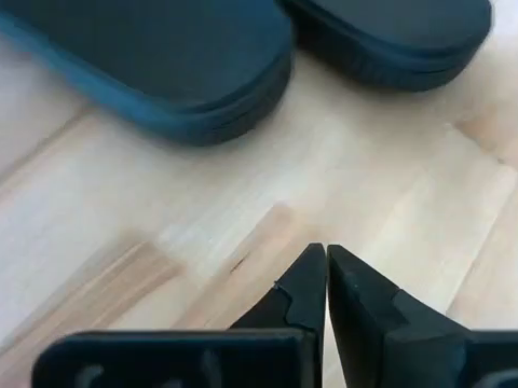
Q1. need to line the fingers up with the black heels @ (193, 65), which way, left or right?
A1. Left.

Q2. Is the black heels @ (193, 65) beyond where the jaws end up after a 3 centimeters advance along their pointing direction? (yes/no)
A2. Yes.

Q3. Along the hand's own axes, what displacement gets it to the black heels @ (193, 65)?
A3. Left 5.1 centimeters, up 5.8 centimeters, forward 5.6 centimeters.

